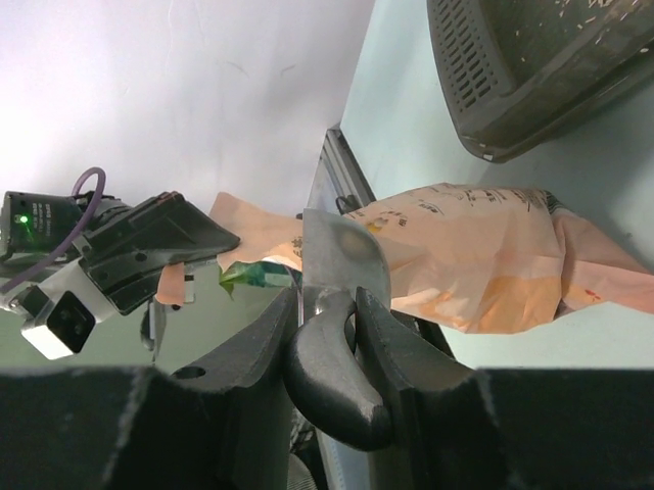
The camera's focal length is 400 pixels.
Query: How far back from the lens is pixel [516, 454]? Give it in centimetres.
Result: 3.0 centimetres
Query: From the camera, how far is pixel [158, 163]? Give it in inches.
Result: 33.4 inches
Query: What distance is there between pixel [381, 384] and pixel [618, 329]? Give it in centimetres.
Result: 30.8 centimetres
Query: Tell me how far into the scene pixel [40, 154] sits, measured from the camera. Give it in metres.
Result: 0.762 metres
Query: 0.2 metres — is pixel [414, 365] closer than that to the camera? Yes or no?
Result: yes
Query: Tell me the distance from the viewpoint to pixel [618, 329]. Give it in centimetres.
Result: 30.1 centimetres
